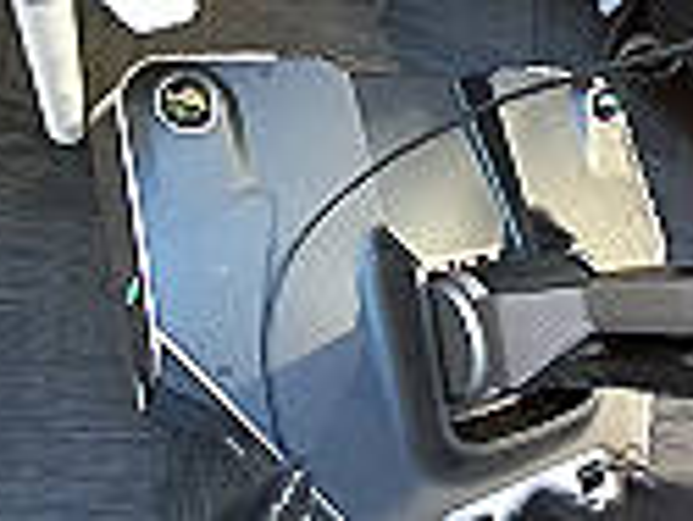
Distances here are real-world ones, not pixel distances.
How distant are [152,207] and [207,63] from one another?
0.498 ft

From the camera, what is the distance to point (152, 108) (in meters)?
0.44

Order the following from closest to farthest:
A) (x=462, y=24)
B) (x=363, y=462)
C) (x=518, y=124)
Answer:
(x=363, y=462) → (x=518, y=124) → (x=462, y=24)

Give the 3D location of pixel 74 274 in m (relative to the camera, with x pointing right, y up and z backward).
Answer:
(-0.348, -0.018, -0.655)

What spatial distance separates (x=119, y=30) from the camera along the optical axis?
0.71 metres

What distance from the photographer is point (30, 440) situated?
61.7 cm

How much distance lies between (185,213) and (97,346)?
12.91 inches

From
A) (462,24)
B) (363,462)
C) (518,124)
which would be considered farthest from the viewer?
(462,24)

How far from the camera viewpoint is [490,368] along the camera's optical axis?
407mm

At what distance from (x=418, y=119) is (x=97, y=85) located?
43.7 cm

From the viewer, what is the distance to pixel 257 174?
467mm

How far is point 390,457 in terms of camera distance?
445mm

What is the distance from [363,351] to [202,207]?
194 mm

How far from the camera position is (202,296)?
1.382ft

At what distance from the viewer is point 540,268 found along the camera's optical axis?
0.46m

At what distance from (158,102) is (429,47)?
0.61 m

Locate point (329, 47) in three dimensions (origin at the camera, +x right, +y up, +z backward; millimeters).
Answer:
(-26, 352, -830)

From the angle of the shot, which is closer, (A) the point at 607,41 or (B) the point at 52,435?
(B) the point at 52,435

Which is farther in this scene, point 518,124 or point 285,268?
point 518,124

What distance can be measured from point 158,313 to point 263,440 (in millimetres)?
135

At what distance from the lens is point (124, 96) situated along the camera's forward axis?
434 millimetres

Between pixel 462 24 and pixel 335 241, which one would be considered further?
pixel 462 24

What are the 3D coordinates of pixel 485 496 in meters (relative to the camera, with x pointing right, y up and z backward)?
(0.136, -0.230, -0.471)
